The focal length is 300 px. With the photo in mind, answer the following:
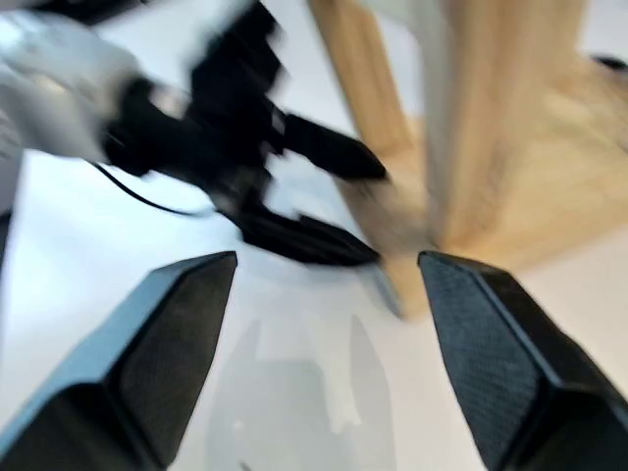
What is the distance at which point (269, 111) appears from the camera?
18.2 centimetres

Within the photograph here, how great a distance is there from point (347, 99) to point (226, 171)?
112 mm

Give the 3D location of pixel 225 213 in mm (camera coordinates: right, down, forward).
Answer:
(-51, -20, 163)

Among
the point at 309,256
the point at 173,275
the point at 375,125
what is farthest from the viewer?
the point at 375,125

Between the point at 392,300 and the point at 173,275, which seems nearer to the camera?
the point at 173,275

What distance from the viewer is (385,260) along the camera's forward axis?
18.7cm

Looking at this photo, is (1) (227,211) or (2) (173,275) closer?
(2) (173,275)

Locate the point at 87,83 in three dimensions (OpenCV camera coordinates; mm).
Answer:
(-117, -85, 151)

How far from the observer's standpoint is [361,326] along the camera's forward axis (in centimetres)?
17.6

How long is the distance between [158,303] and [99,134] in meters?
0.154

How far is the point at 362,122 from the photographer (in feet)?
0.758

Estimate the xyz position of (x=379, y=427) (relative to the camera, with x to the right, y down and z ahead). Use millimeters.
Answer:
(31, 89, 149)

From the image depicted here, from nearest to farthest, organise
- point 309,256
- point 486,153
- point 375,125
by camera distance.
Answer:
point 486,153 → point 309,256 → point 375,125

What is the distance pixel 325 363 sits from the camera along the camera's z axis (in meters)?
0.170

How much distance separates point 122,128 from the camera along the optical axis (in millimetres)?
165

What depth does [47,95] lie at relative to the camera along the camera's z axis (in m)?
0.147

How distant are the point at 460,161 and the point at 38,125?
214mm

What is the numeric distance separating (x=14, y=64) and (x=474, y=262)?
0.723 ft

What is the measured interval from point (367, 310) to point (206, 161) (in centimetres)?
12.9

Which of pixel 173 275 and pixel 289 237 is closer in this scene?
pixel 173 275

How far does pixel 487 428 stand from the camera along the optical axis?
6.4cm

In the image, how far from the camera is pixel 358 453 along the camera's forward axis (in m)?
0.145
